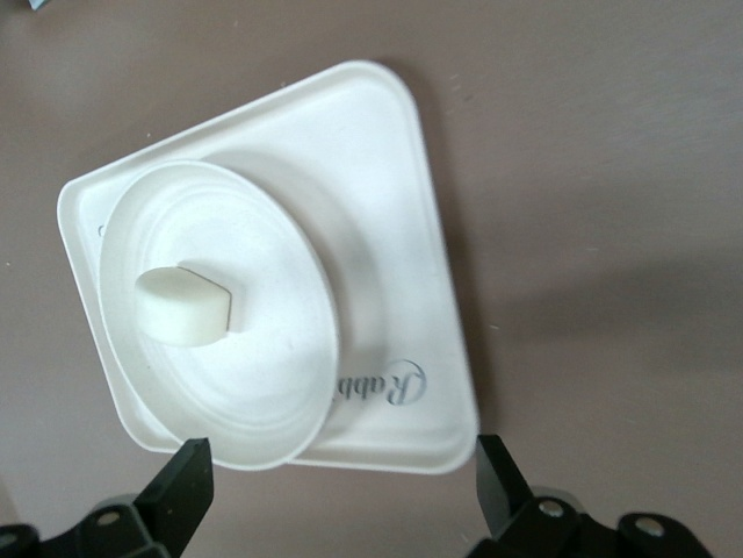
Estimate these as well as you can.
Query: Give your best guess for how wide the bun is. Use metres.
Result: 0.057
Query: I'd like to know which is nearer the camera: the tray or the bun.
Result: tray
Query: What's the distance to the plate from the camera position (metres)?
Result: 0.322
